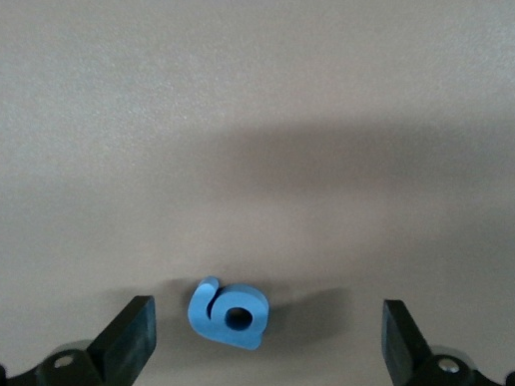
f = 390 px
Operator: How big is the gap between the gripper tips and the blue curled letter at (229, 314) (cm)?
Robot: 1.7 centimeters.
